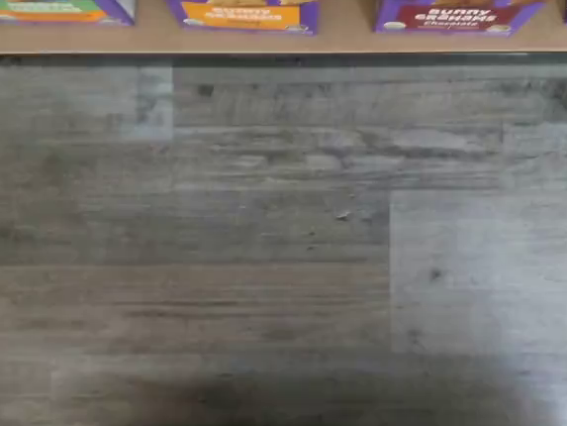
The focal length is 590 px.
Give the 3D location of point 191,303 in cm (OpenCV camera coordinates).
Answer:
(-10.5, 10.4, 68.0)

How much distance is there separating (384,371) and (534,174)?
0.277 m

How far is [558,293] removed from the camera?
2.191 ft

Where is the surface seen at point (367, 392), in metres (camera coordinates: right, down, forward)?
(0.095, 0.203, 0.672)

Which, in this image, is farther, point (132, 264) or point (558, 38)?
point (132, 264)

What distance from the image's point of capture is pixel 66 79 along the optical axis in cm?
69.2

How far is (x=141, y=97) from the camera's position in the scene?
0.689 meters

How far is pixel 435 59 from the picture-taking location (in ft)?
2.229

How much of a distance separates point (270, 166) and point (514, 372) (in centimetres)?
35.8

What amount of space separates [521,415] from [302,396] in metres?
0.246

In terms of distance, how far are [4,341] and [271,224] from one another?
334 mm

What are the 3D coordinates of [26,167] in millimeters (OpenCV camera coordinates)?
(-295, -51, 691)

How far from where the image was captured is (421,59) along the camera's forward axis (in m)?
0.680

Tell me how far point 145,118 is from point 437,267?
37.3 centimetres

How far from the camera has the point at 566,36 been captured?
0.609m

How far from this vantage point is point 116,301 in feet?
2.242

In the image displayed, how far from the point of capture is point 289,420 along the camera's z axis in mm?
674

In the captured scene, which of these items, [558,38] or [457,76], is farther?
[457,76]

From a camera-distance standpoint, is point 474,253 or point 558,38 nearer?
point 558,38

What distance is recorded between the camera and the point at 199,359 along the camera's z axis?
678 mm

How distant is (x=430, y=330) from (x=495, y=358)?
77mm
